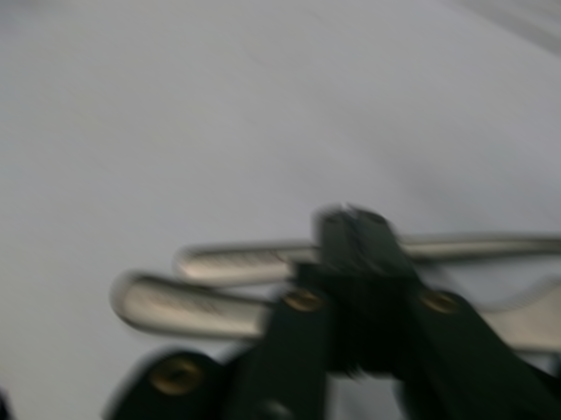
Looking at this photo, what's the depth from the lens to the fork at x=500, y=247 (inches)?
~4.4 inches
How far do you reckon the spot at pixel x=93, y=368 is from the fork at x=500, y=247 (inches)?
~5.3 inches
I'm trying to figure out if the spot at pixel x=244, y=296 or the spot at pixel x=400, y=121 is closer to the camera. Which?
the spot at pixel x=244, y=296
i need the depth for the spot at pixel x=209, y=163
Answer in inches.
~6.2 inches
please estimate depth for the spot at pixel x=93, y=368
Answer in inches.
~5.0 inches
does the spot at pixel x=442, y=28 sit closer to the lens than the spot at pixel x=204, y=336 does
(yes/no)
no
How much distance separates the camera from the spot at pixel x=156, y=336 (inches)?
~5.0 inches
